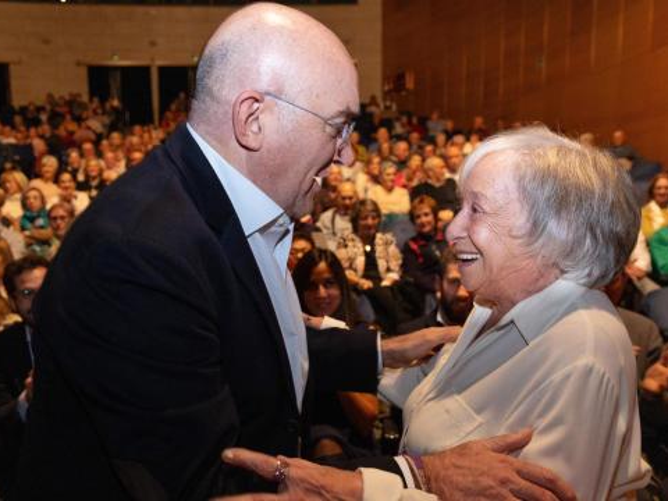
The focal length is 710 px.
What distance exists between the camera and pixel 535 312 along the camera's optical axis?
1.32 meters

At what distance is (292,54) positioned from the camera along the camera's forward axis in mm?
1161

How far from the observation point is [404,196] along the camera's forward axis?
7.36 m

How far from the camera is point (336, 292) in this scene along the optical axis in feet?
11.3

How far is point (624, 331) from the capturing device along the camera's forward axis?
51.8 inches

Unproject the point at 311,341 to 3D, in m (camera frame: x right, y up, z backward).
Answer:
(-0.05, -0.22, -1.68)

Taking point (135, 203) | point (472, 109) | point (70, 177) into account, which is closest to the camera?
point (135, 203)

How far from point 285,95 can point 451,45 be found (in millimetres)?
15210

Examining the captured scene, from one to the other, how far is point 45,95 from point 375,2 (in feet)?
29.9

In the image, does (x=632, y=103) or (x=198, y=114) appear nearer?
(x=198, y=114)

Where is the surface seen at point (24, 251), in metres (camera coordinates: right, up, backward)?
(-2.30, -0.01, -5.24)

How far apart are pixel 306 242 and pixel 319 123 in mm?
3104

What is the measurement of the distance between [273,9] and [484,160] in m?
0.49

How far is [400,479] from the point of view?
113cm

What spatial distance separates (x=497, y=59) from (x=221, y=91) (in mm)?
13662

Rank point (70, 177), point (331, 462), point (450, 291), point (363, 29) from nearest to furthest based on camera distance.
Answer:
point (331, 462)
point (450, 291)
point (70, 177)
point (363, 29)

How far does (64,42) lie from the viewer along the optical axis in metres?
18.6

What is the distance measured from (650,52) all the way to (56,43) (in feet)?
48.5

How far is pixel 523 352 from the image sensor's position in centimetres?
129

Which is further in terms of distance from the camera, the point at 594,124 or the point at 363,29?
the point at 363,29

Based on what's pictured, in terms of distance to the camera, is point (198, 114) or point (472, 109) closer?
point (198, 114)

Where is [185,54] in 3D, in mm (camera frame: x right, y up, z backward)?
(-4031, 5315, -19237)

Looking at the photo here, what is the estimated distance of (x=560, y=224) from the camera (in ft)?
4.25
